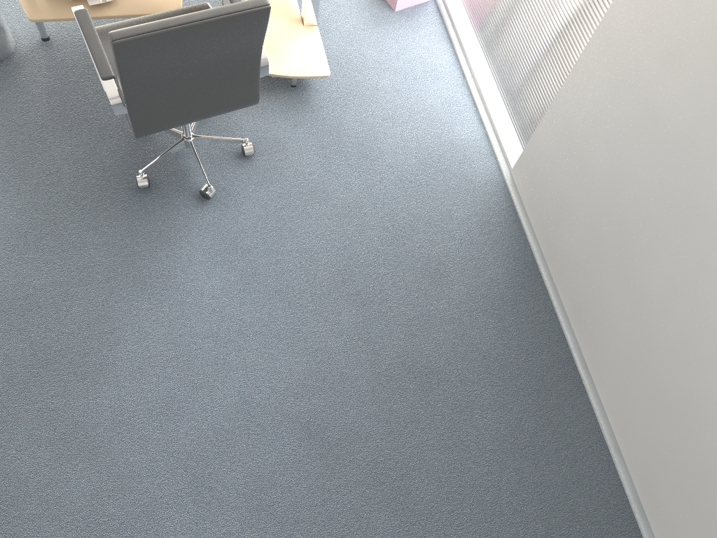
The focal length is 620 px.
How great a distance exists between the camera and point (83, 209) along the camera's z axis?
2666mm

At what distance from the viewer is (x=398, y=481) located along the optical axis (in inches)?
92.1

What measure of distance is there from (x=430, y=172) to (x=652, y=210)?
1.14 meters

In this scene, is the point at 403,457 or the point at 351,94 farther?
the point at 351,94

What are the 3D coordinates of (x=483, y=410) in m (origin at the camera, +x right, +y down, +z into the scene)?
(0.50, 0.57, 2.51)

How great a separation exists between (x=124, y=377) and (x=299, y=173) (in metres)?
1.18

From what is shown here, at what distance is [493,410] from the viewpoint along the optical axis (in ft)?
8.25

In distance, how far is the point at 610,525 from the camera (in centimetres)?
237

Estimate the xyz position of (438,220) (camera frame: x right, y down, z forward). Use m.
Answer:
(0.37, -0.23, 2.89)

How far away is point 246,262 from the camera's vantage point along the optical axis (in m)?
2.66

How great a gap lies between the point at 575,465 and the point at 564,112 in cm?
142

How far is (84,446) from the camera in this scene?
224cm

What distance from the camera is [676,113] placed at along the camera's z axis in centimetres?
194

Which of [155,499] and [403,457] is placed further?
[403,457]

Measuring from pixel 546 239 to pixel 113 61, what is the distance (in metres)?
1.95

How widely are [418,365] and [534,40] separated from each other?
60.6 inches

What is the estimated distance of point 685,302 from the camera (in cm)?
202

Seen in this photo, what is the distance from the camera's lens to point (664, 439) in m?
2.22

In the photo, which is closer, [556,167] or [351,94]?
[556,167]

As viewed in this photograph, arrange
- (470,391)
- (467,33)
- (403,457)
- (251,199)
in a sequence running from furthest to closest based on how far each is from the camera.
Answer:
1. (467,33)
2. (251,199)
3. (470,391)
4. (403,457)

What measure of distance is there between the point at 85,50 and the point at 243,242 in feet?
4.34

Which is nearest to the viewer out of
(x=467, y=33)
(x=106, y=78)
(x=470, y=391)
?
(x=106, y=78)

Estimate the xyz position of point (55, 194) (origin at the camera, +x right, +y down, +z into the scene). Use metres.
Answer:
(-1.31, -0.32, 2.68)
